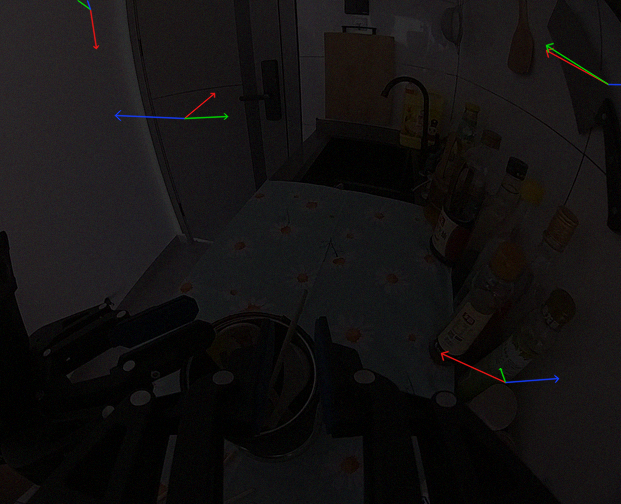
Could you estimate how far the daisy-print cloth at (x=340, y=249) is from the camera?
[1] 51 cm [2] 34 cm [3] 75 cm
1
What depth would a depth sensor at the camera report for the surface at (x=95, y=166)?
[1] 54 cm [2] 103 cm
2
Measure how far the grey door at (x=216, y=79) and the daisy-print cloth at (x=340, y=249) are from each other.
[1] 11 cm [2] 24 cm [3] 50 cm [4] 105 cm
4
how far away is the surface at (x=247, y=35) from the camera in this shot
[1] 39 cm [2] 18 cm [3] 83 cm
3
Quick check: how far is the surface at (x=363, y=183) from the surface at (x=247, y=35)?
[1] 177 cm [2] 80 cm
2
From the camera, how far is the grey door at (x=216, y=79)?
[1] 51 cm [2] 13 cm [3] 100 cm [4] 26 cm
3
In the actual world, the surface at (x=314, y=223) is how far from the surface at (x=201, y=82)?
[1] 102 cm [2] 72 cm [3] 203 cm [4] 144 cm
1
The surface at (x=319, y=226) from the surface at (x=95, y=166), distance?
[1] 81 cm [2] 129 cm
2
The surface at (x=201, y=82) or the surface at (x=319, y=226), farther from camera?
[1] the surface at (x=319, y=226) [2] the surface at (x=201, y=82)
2
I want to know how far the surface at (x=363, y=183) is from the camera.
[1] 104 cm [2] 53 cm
1
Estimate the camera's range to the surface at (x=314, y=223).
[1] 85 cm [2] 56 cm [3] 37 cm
2
